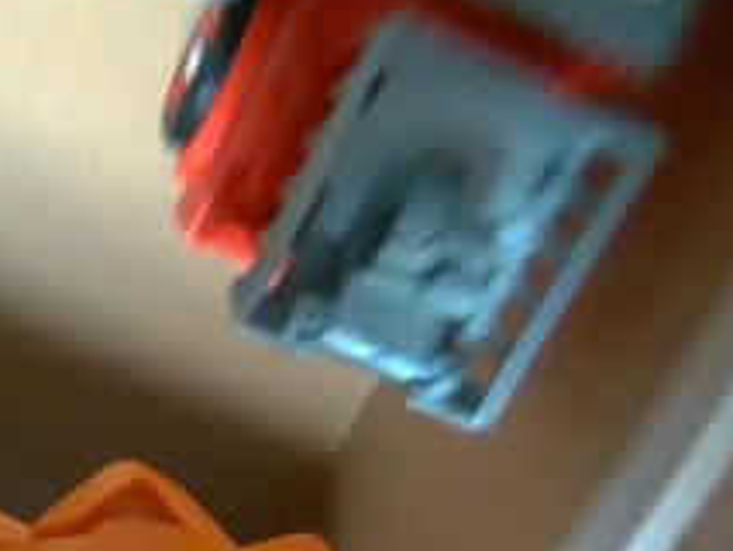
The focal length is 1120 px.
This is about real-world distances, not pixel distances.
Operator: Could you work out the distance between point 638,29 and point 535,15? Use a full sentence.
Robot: The estimated distance from point 535,15 to point 638,29 is 1.3 centimeters.
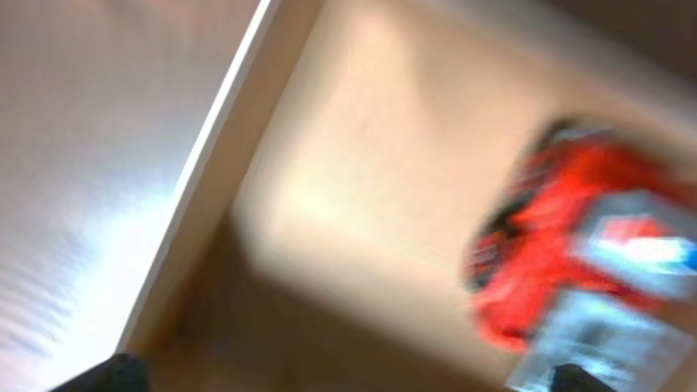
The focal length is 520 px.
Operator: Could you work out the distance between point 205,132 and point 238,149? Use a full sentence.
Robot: The estimated distance from point 238,149 to point 205,132 is 1.9 centimeters.
